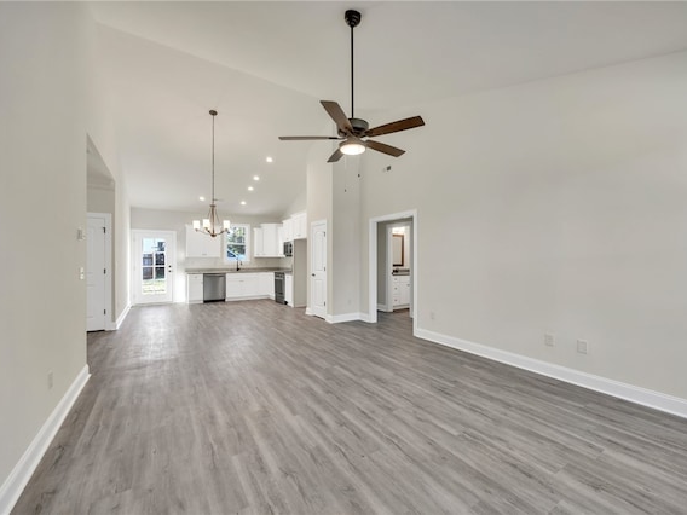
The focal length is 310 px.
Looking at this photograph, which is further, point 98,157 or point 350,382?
point 98,157

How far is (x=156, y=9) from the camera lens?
2.95 metres

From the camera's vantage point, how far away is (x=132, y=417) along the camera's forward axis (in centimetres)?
259

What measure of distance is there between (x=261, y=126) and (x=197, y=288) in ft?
17.7

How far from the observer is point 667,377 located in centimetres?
258

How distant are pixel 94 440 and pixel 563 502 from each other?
301 cm

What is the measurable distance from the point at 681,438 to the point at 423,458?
196 cm

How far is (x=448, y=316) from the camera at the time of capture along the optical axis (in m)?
4.47

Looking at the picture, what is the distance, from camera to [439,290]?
4.59 m

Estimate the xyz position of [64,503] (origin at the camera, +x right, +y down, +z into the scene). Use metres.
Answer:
(-1.47, 1.31, 1.70)

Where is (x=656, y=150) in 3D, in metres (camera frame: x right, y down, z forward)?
(2.71, -0.93, 2.60)

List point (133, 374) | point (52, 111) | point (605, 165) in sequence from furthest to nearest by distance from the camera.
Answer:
point (133, 374) → point (605, 165) → point (52, 111)

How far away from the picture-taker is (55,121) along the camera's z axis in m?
2.41

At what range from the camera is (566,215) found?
318 cm

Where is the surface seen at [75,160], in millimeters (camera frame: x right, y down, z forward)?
(-2432, -885, 2925)

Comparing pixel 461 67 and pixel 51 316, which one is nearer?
pixel 51 316

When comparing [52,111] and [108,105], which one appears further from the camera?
[108,105]

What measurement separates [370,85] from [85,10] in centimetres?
293

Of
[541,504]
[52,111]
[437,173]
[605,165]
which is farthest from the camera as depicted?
[437,173]

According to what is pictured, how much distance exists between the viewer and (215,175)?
7581 millimetres

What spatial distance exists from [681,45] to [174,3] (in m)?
4.25

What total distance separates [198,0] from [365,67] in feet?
5.49

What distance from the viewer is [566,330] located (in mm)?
3199
